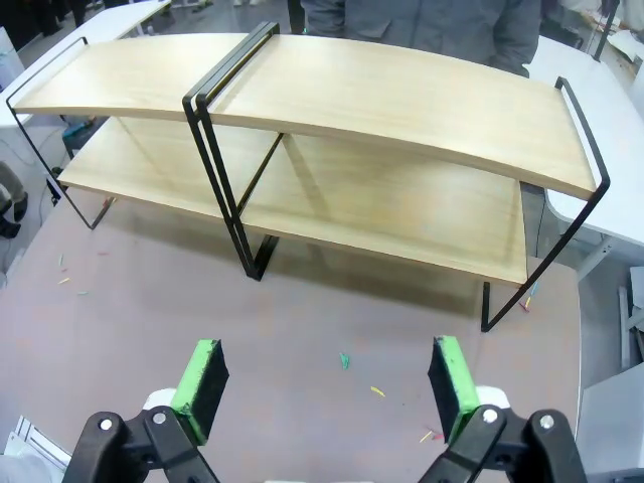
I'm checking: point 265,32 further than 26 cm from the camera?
Yes
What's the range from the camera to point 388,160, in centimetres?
Close to 54 cm.
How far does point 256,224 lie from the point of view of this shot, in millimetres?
480 mm from the camera.
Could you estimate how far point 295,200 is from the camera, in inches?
Depth: 20 in.
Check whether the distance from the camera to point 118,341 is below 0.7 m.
Yes
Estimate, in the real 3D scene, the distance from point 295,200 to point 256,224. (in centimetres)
7 cm or so.
